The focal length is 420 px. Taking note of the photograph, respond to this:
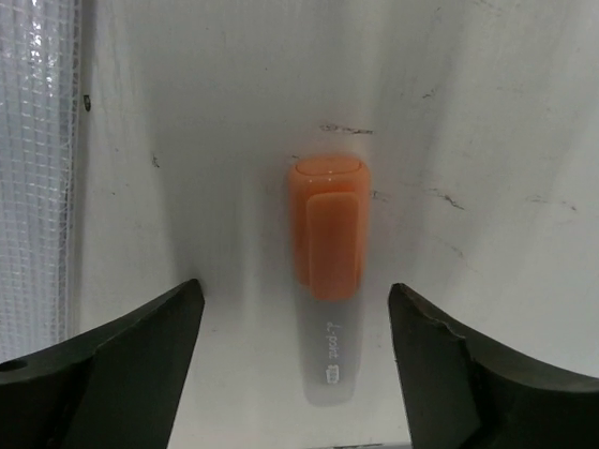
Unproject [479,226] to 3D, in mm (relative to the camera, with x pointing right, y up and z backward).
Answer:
(63, -1, -144)

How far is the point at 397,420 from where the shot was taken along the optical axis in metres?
0.221

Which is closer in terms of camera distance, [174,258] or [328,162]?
[328,162]

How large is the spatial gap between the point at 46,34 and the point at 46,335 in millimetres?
110

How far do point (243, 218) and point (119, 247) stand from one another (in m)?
0.041

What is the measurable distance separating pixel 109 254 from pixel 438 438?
11.1 centimetres

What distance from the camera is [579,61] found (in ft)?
0.369

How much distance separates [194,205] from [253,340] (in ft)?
0.223

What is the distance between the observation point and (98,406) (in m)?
0.075

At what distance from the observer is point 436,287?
6.33 inches

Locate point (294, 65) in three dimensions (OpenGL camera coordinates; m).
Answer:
(-0.001, 0.040, -0.108)

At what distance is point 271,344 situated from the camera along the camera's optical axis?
17.3 centimetres

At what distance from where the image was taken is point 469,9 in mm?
103

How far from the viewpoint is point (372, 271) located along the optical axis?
0.153m

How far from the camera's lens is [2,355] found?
161 mm

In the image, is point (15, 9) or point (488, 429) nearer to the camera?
point (488, 429)

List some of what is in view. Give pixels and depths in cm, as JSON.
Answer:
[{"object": "orange highlighter", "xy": [332, 230], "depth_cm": 11.9}]

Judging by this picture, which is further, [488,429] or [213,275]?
[213,275]
